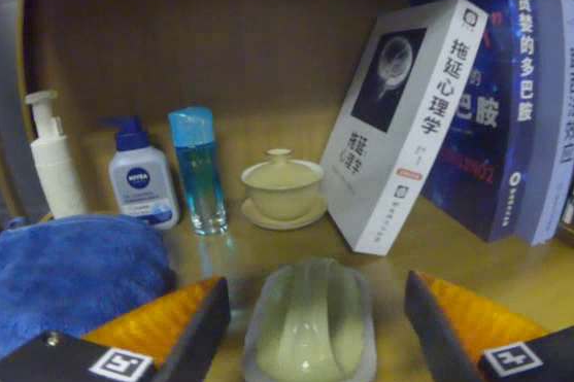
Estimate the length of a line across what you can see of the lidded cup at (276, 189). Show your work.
Actual size ≈ 7.1 cm
Edge pixels: (244, 189), (321, 189)
Size in the image = 321 − 244 = 77 px
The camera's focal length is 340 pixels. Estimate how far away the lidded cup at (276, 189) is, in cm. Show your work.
Distance from the camera = focal length × actual size / size in the image = 340 × 7.1 / 77 = 31.4 cm
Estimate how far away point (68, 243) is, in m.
0.175
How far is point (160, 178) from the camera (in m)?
0.308
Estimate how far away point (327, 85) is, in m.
0.394
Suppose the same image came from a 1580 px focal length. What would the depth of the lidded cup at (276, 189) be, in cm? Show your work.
Distance from the camera = focal length × actual size / size in the image = 1580 × 7.1 / 77 = 145.7 cm
